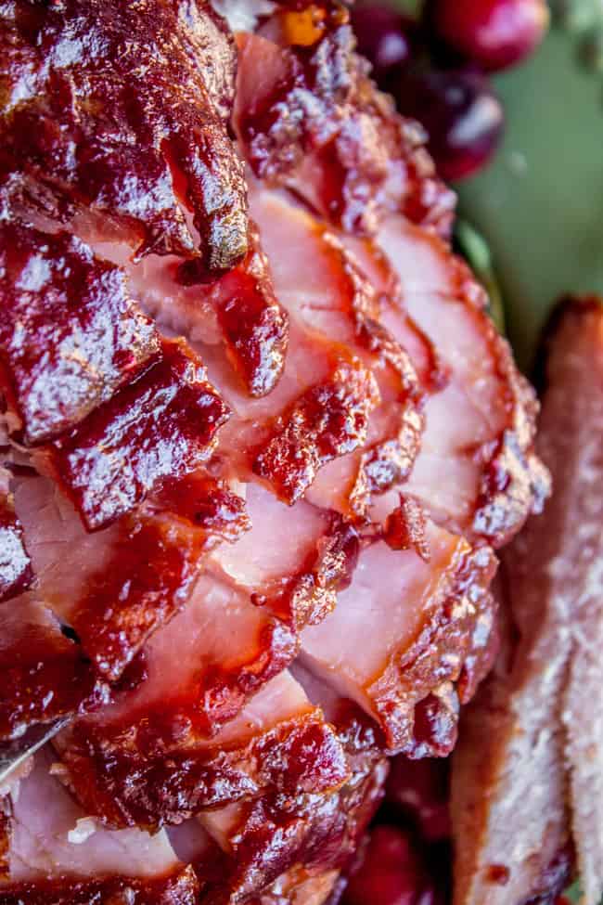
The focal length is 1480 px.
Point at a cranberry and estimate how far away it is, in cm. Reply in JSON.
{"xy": [454, 117], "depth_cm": 25.4}
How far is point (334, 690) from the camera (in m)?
0.186
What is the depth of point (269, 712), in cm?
17.6
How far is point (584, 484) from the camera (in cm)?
22.8
